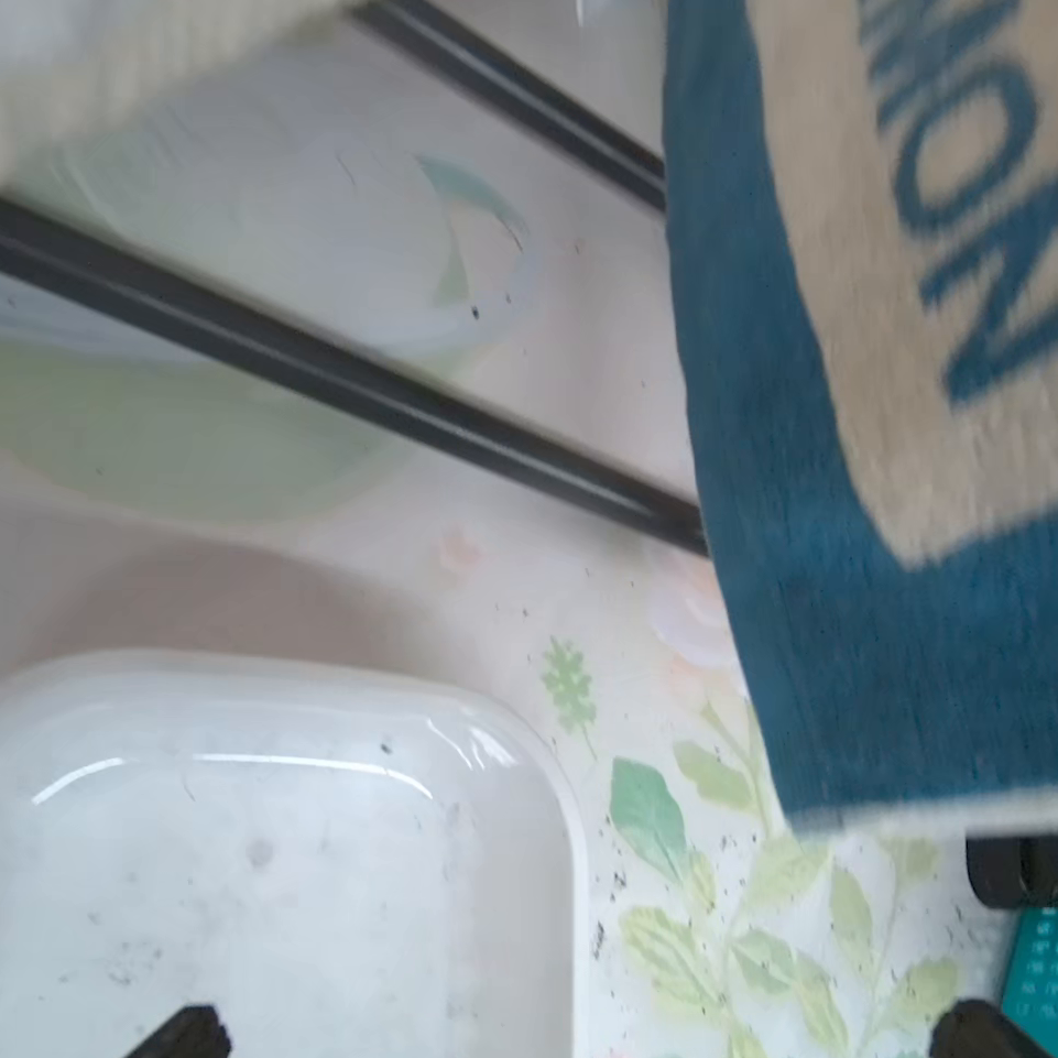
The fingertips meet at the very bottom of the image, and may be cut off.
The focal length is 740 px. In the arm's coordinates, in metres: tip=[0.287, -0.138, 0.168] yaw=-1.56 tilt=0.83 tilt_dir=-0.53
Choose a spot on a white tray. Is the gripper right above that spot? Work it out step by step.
White tray: at (281, 841)
Spot straight below the gripper: (339, 905)
Offset right in the picture ≈ -0.019 m
Offset up in the picture ≈ 0.019 m
Picture right, in the arm's axes = (cos(yaw), sin(yaw)) = (cos(-1.56), sin(-1.56)) = (0.011, -1.000)
Picture up, in the arm's axes = (-sin(yaw), cos(yaw)) = (1.000, 0.011)
Move = offset right · picture right + offset up · picture up = -0.019 · (0.011, -1.000) + 0.019 · (1.000, 0.011) = (0.019, 0.019) m
Goal = tip + move = (0.287, -0.138) + (0.019, 0.019) = (0.306, -0.119) m
Distance to move = √(0.019² + 0.019²) = 0.027 m
Lined up (within 0.02 m)? 0.027 ≥ 0.02, so no
